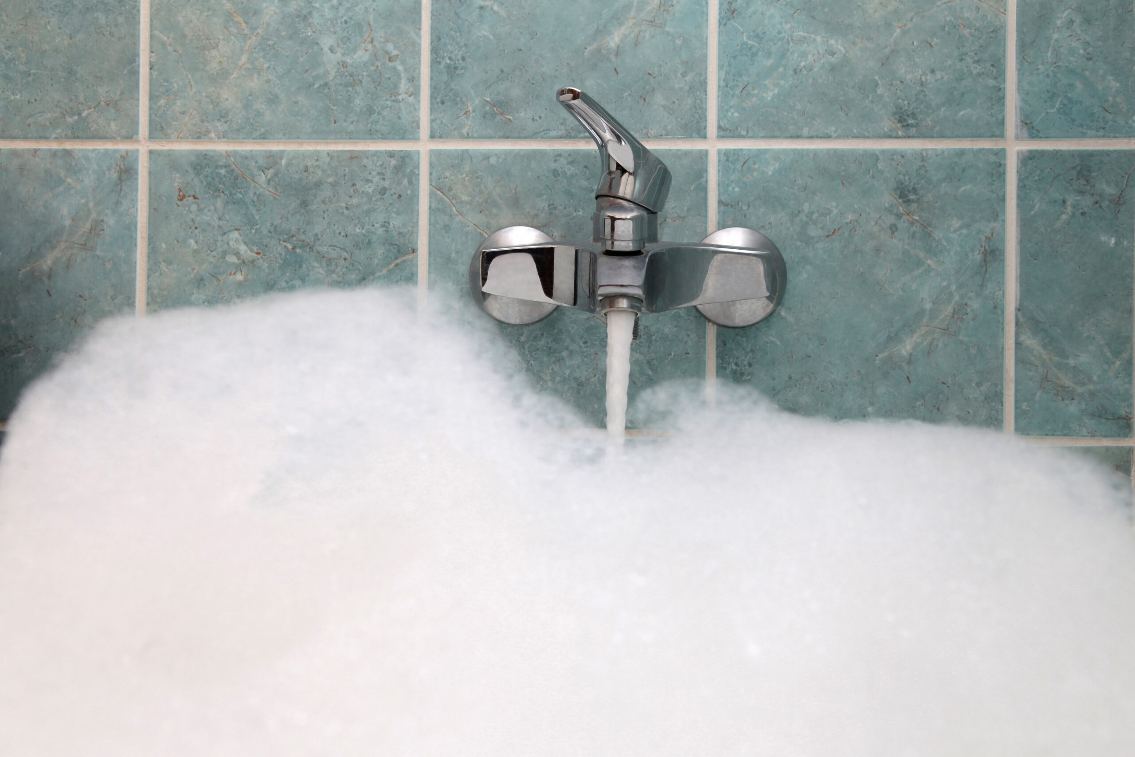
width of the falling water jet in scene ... 0.6 inches
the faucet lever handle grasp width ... 1.7 inches
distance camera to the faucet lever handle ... 27.8 inches
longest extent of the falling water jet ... 3.7 inches
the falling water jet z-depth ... 29.6 inches
